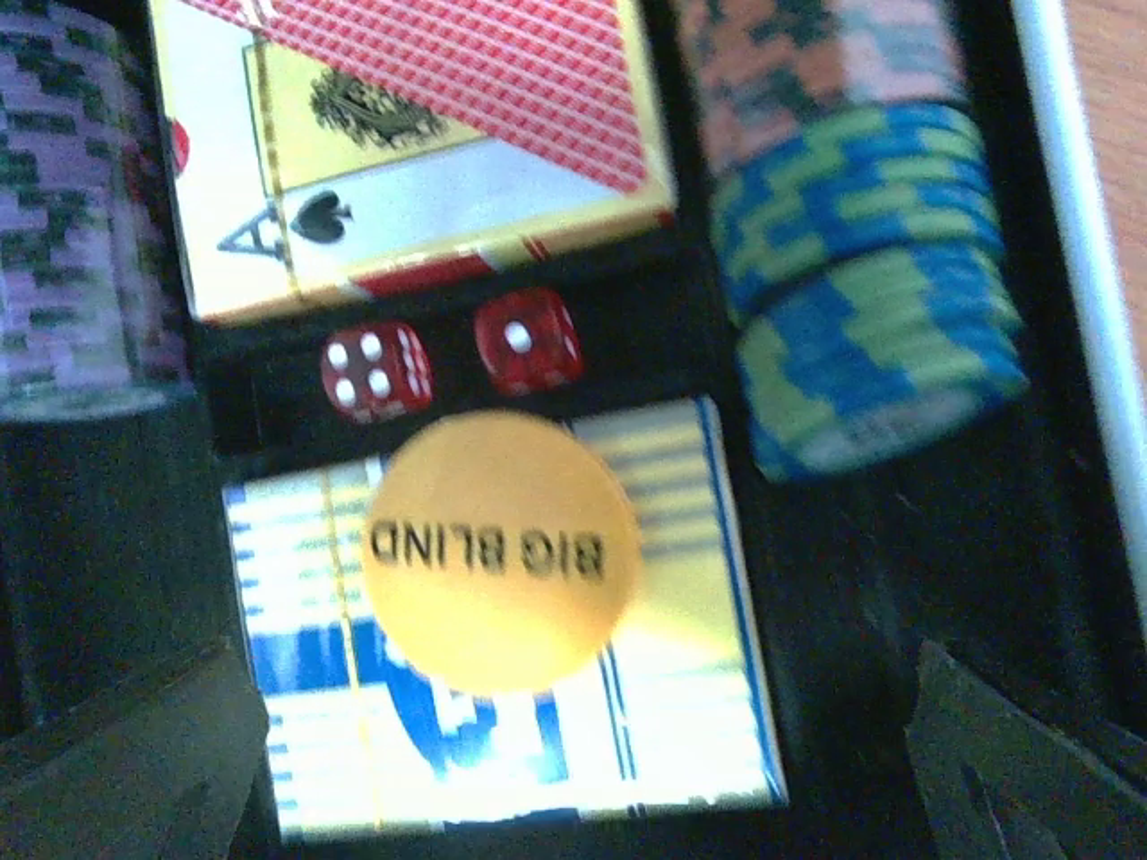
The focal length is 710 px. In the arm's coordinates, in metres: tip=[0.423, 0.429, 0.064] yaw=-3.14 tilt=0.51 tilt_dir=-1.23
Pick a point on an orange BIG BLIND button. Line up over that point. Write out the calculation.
Orange BIG BLIND button: at (504, 538)
Where the gripper would land: (603, 642)
Error right in the picture ≈ -0.016 m
Error up in the picture ≈ 0.016 m
Picture right, in the arm's axes = (cos(yaw), sin(yaw)) = (cos(-3.14), sin(-3.14)) = (-1.000, -0.002)
Picture up, in the arm's axes = (-sin(yaw), cos(yaw)) = (0.002, -1.000)
Move = error right · picture right + error up · picture up = -0.016 · (-1.000, -0.002) + 0.016 · (0.002, -1.000) = (0.016, -0.016) m
Target = tip + move = (0.423, 0.429) + (0.016, -0.016) = (0.439, 0.413) m
Length of the move = √(0.016² + (-0.016)²) = 0.023 m
Already lined up (within 0.02 m)? 0.023 ≥ 0.02, so no
